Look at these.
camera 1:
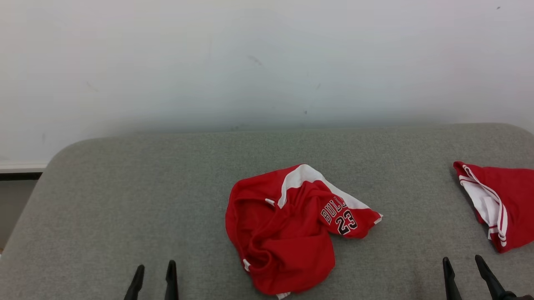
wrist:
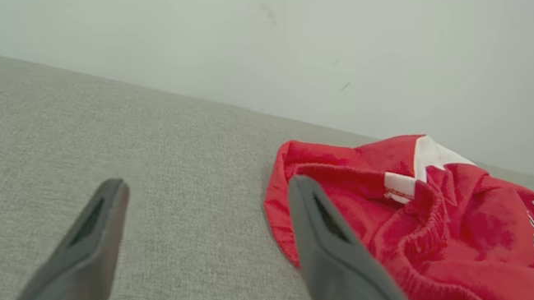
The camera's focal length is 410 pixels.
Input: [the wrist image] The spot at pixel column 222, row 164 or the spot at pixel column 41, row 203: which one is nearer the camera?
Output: The spot at pixel column 41, row 203
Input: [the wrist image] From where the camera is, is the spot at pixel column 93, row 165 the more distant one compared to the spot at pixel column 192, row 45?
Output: No
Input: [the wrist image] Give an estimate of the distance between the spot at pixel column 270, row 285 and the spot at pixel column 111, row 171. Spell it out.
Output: Thirteen centimetres
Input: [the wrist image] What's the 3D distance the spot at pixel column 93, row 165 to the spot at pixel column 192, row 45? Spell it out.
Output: Forty centimetres
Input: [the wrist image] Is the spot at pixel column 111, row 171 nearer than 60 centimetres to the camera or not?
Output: Yes
